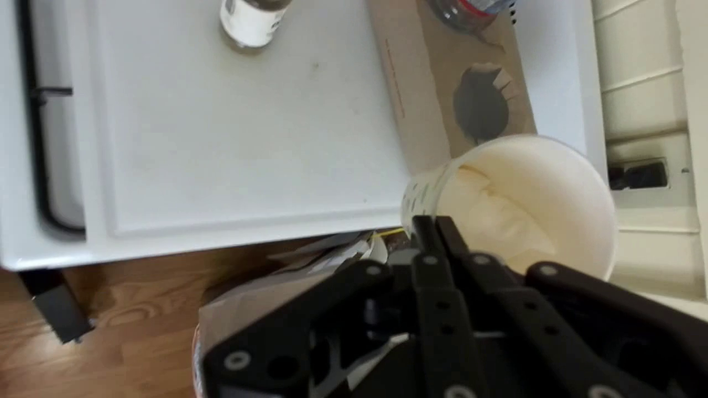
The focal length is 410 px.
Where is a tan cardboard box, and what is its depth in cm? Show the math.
Position in the image: (453, 69)
Endpoints: (389, 87), (519, 56)
Size in pixels = sqrt((519 - 389)^2 + (87 - 56)^2) = 134 px
True size: about 12.2 cm
Depth = focal length * true size / size in pixels = 410 * 12.2 / 134 = 37.3 cm
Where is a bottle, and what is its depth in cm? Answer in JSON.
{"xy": [249, 17], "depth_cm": 28.7}
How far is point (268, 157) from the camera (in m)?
0.361
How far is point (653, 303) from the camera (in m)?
0.106
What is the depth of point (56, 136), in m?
0.337
